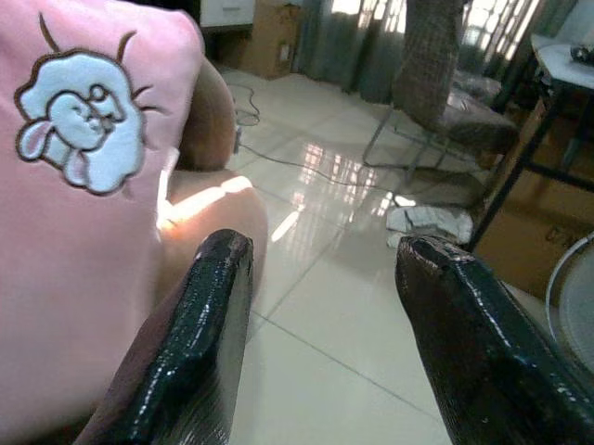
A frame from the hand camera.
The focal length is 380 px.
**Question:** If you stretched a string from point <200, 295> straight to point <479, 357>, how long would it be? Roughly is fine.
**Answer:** 48 millimetres.

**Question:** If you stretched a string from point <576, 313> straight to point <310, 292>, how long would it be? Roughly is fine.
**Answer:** 662 millimetres.

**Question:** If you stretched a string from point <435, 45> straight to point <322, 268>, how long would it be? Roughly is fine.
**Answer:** 853 millimetres.

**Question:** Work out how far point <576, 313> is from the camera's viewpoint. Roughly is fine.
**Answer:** 898 millimetres.

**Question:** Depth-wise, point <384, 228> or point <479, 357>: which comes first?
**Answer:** Point <479, 357>.

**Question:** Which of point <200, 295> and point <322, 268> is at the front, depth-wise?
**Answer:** Point <200, 295>.

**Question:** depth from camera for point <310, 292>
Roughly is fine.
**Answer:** 1105 millimetres.

